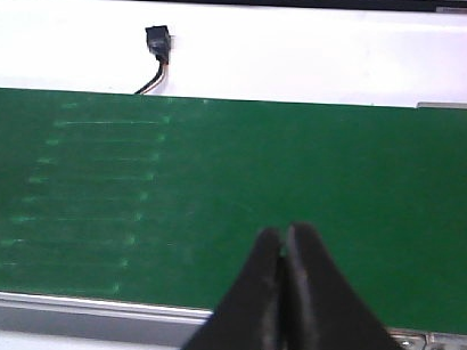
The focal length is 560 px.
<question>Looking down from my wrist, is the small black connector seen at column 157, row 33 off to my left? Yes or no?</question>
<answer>Yes</answer>
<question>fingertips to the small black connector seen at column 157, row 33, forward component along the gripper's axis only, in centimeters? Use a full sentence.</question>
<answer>The gripper's remaining advance to be level with the small black connector seen at column 157, row 33 is 41.4 cm.</answer>
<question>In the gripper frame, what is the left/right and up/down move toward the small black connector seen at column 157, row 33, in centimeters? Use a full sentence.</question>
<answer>To line the gripper up with the small black connector seen at column 157, row 33 in its own frame, it should move 12.1 cm left and 3.9 cm down.</answer>
